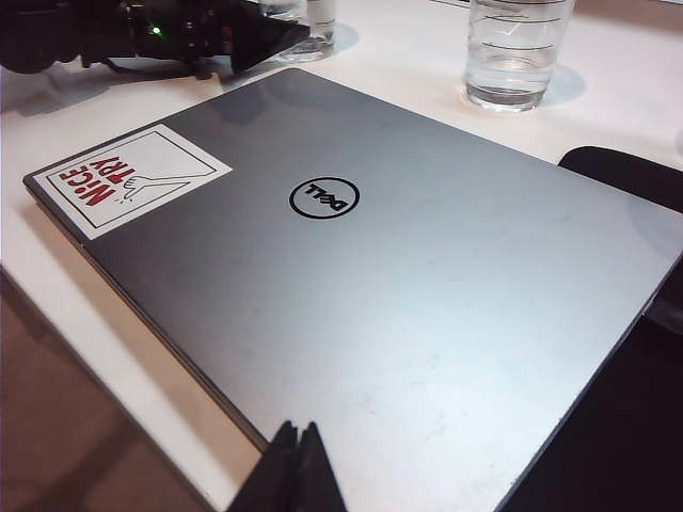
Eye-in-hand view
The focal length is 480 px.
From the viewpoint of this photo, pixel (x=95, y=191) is 0.290 metres away.
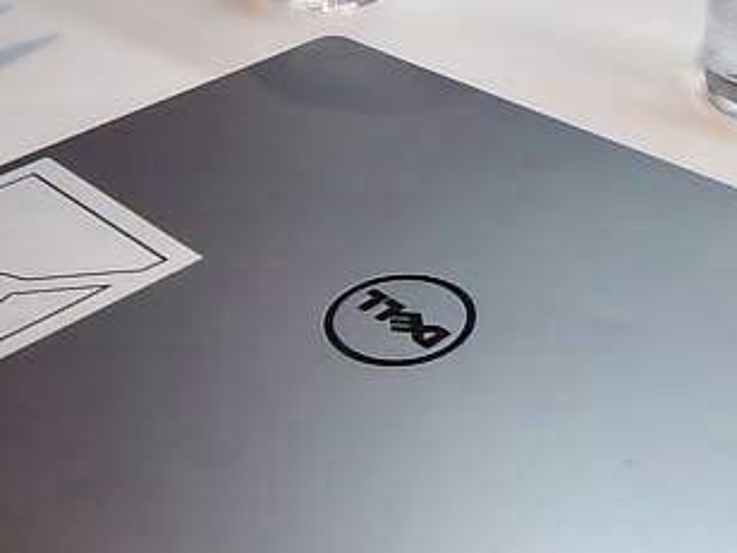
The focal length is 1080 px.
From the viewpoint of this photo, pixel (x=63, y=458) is 0.254 metres away.
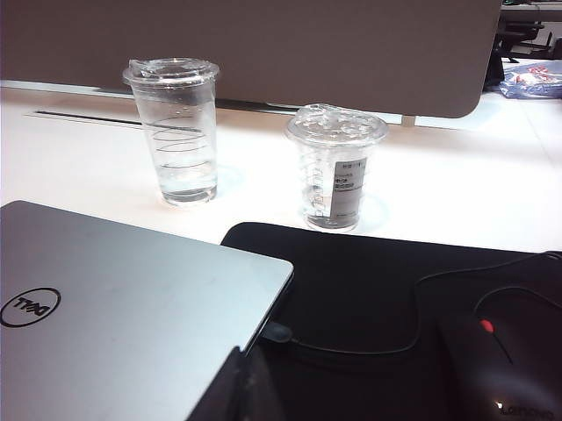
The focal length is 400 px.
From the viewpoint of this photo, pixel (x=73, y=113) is 0.769 metres away.
